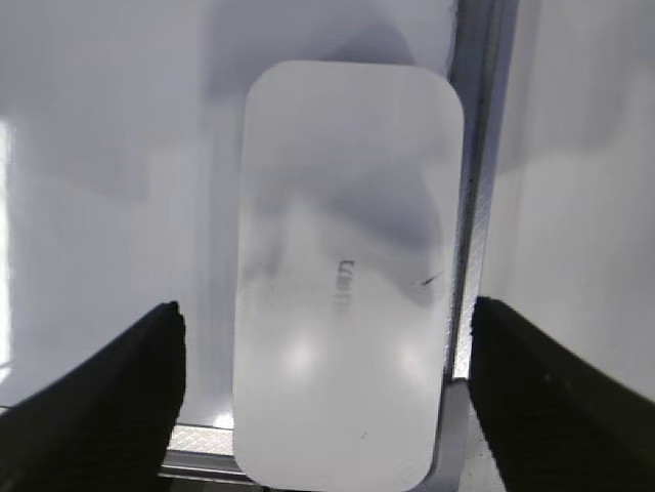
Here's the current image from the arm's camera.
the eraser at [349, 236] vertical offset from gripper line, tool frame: up 0.5 inches
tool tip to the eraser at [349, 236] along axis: 1.1 inches
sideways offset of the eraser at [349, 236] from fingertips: right 0.3 inches
